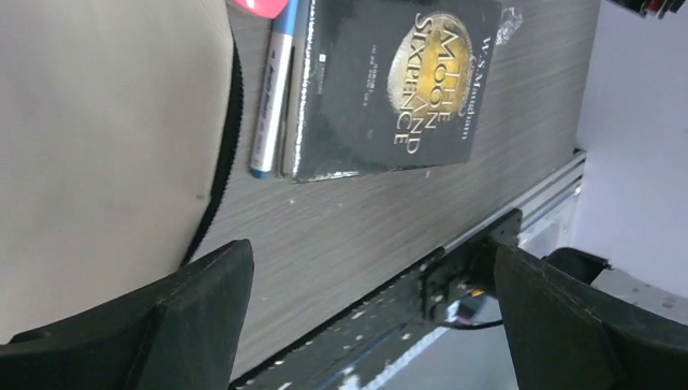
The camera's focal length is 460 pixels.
Tell which is farther away: the spot at 517,173 or the spot at 296,178. spot at 517,173
What's the spatial distance between the spot at 554,4 and the spot at 296,178 in metres? No need to be exact. Number only. 0.39
How far away does the spot at 74,41 sit from the point where this was shot in metres? No need to be exact. Number only. 0.12
Which is the closer of the two, the spot at 341,329 or the spot at 599,85? spot at 341,329
